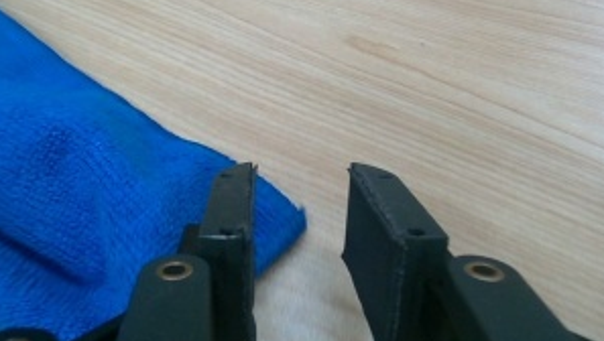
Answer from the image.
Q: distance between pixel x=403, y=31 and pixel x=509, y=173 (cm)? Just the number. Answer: 7.3
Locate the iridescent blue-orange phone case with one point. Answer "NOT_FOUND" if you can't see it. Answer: NOT_FOUND
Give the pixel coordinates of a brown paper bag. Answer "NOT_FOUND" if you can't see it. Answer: NOT_FOUND
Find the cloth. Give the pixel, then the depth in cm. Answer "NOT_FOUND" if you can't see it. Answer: x=17, y=181, 11.0 centimeters
